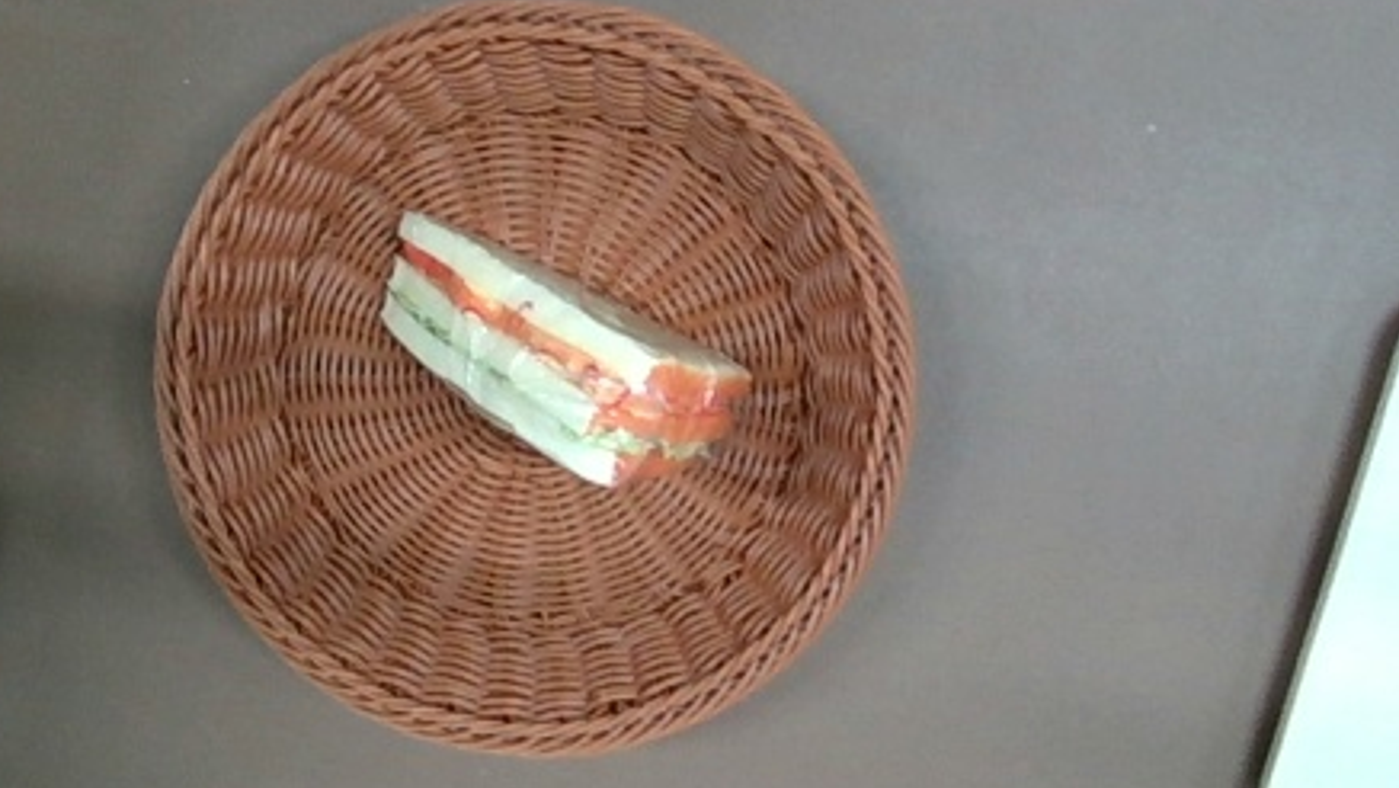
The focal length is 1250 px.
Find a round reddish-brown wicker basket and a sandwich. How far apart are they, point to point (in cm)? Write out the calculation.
Round reddish-brown wicker basket: at (296, 514), depth ≈ 52.1 cm
Sandwich: at (558, 350), depth ≈ 46.7 cm
Offset across the image ≈ 13.0 cm
Depth offset = 52.1 - 46.7 = 5.4 cm
Distance = sqrt(offset across the image^2 + depth offset^2) = sqrt(13.0^2 + 5.4^2) = 14.1 cm
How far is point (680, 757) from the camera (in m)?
0.559
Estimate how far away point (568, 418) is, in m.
0.464
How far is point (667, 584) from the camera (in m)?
0.533
